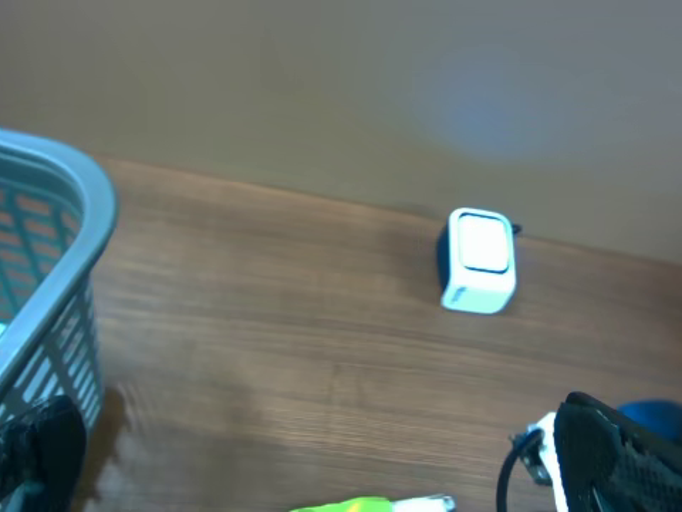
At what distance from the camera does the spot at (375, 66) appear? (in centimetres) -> 56.7 cm
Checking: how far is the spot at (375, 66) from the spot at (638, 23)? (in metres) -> 0.289 m
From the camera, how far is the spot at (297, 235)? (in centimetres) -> 67.0 cm
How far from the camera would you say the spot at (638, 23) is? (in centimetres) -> 51.3 cm
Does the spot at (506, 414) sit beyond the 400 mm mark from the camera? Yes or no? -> yes
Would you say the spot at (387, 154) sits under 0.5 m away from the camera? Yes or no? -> no
